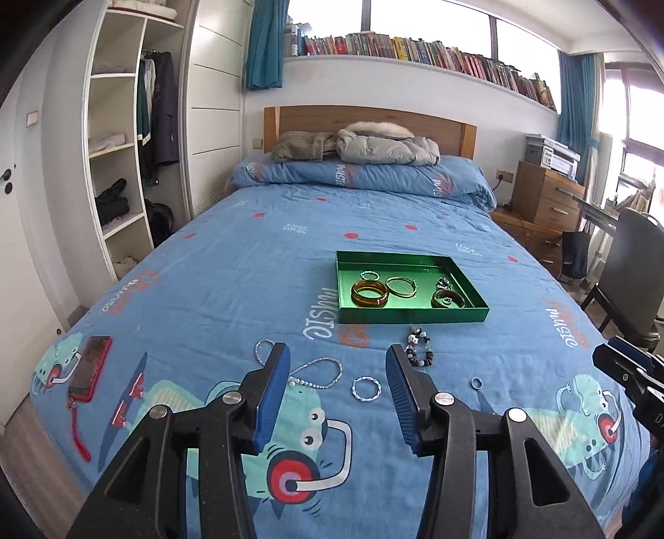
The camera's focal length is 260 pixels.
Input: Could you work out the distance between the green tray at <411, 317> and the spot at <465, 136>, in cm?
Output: 171.9 centimeters
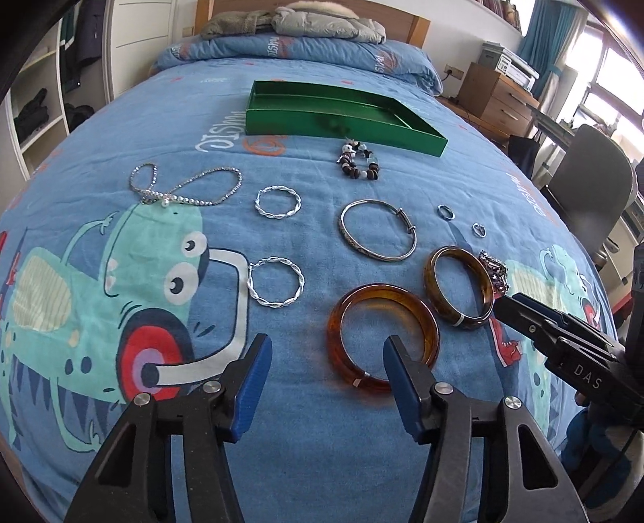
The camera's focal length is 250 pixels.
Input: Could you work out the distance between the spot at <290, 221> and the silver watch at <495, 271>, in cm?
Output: 19.3 centimeters
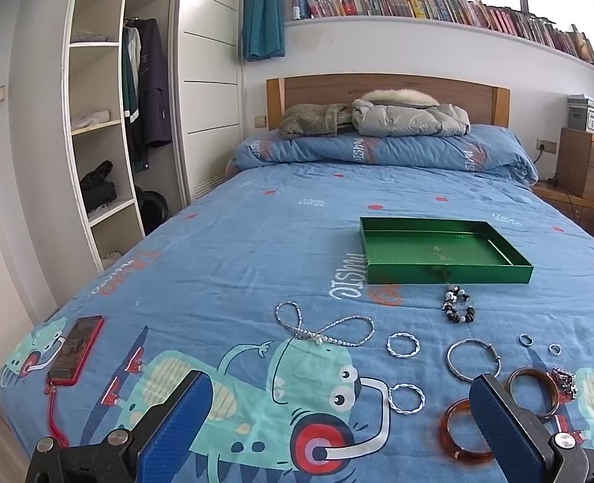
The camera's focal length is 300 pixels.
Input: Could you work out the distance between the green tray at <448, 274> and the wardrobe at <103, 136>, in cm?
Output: 147.9 centimeters
